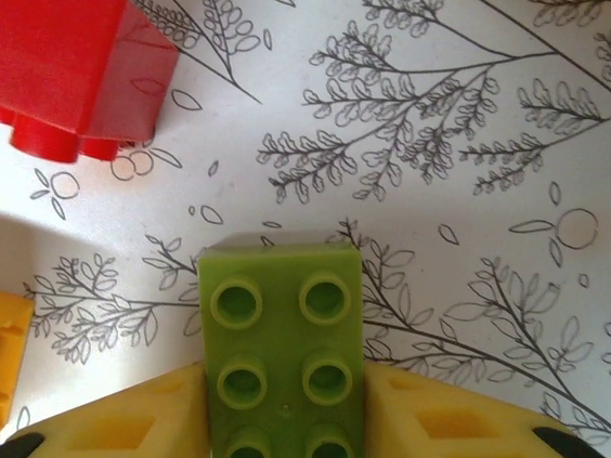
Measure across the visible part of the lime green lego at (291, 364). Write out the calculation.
Actual size ≈ 3.0 cm
Edge pixels: (206, 367), (363, 362)
Size in the image = √((363 − 206)² + (367 − 362)²) = 157 px
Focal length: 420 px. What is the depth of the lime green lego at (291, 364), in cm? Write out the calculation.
Depth = focal length × actual size / size in the image = 420 × 3.0 / 157 = 8.0 cm
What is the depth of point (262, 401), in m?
0.082
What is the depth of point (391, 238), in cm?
9.0
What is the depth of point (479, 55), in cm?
8.4
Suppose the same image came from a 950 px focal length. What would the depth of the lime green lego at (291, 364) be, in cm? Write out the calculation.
Depth = focal length × actual size / size in the image = 950 × 3.0 / 157 = 18.2 cm
